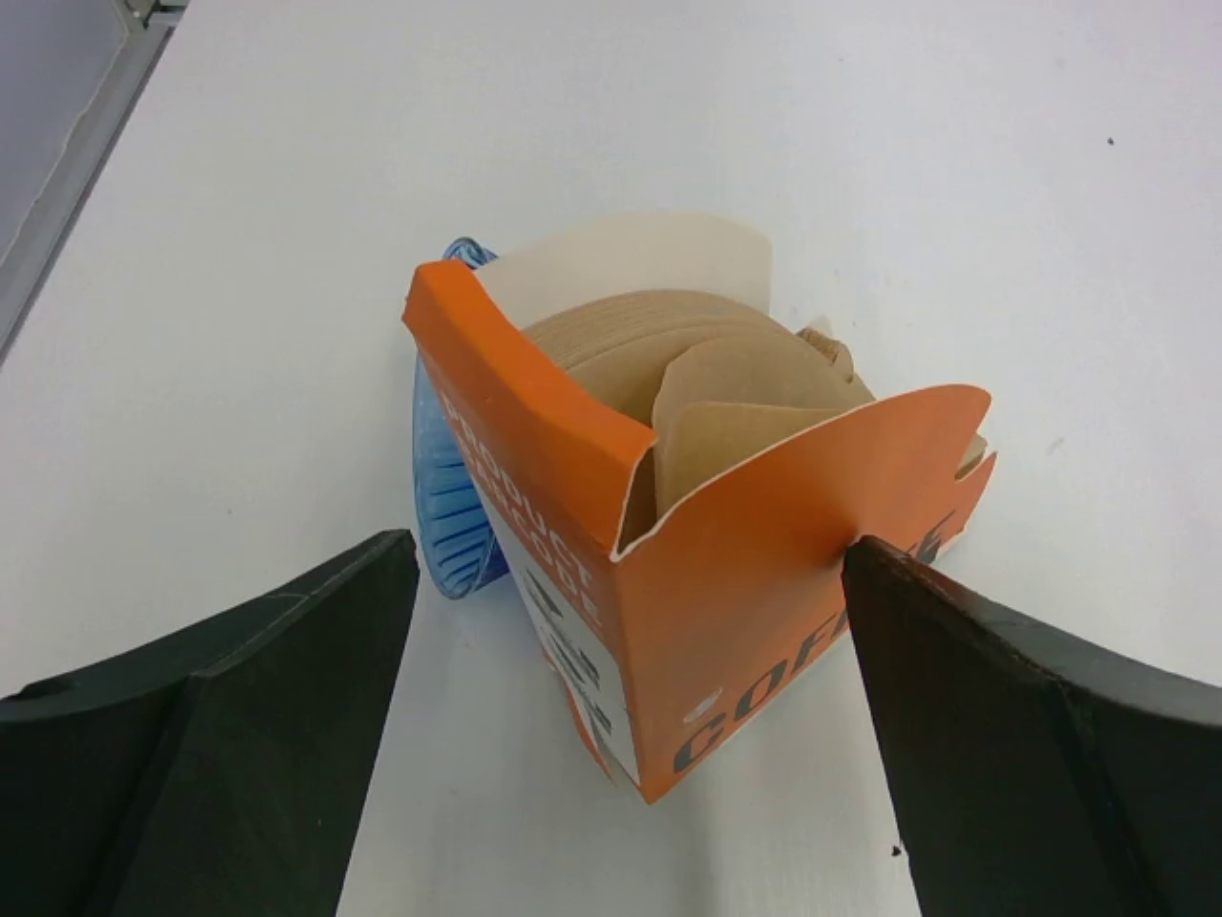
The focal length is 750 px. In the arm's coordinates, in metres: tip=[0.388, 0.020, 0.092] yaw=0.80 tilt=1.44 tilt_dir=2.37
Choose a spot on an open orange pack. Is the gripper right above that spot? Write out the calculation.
Open orange pack: at (764, 575)
Going straight down, the gripper lands at: (623, 667)
Error right in the image ~ 0.022 m
Error up in the image ~ -0.014 m (as if seen from straight overhead; perspective puts the point's pixel above the landing spot)
Image right, in the arm's axes = (cos(yaw), sin(yaw)) = (cos(0.80), sin(0.80)) = (0.697, 0.717)
Image up, in the arm's axes = (-sin(yaw), cos(yaw)) = (-0.717, 0.697)
Move = error right * image right + error up * image up = 0.022 * (0.697, 0.717) + (-0.014) * (-0.717, 0.697) = (0.025, 0.006) m
Goal = tip + move = (0.388, 0.020) + (0.025, 0.006) = (0.413, 0.026) m
Length of the move = sqrt(0.025**2 + 0.006**2) = 0.026 m
Lined up (within 0.02 m)? 0.026 >= 0.02, so no
